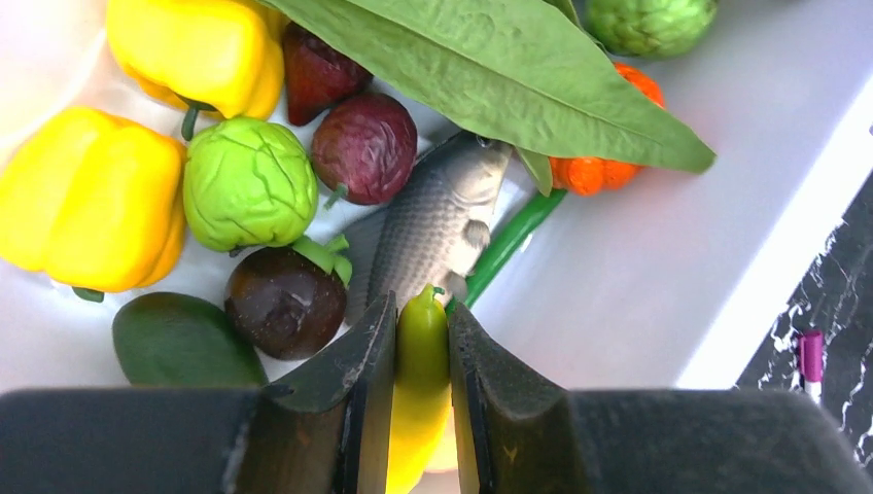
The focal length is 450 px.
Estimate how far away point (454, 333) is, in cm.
11.0
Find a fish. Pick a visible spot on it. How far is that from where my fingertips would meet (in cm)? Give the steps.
Where the fingertips would meet: at (422, 307), depth ≈ 14.9 cm
Fish: at (419, 241), depth ≈ 25.0 cm
Forward = object depth - fingertip depth = 25.0 - 14.9 = 10.1 cm
Right of the fingertips ≈ -0.3 cm
Down from the fingertips ≈ -2.4 cm
Straight-line distance = sqrt(forward^2 + right^2 + down^2) = sqrt(10.1^2 + (-0.3)^2 + (-2.4)^2) = 10.4 cm
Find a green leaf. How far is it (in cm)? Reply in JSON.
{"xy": [489, 59], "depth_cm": 19.6}
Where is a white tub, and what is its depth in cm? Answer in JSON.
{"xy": [634, 303], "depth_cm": 20.7}
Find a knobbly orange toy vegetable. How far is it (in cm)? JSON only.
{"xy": [586, 175], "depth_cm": 23.2}
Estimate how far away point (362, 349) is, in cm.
9.7
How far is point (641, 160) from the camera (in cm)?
21.9
